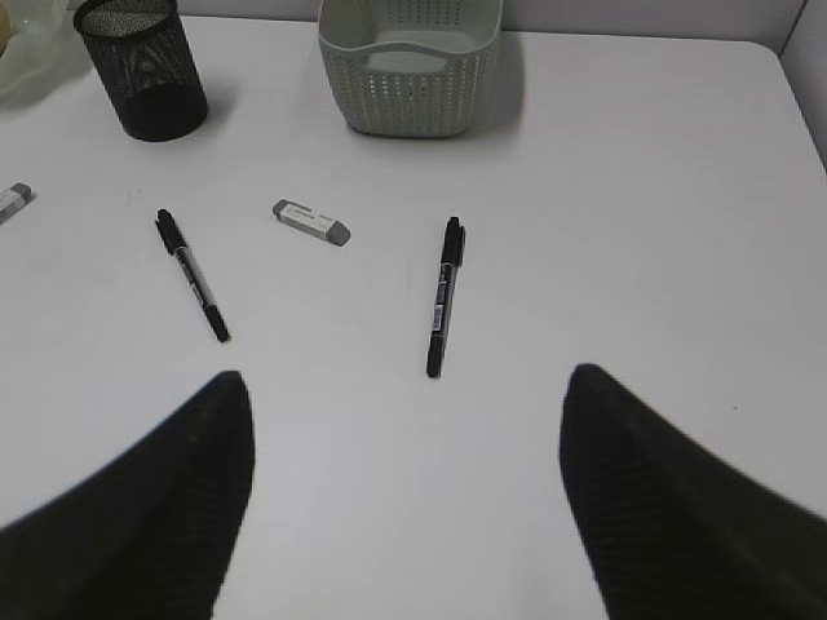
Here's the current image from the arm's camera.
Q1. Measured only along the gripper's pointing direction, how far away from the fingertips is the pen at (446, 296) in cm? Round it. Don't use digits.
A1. Twenty-nine centimetres.

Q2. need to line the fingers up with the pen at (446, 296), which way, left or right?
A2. Right.

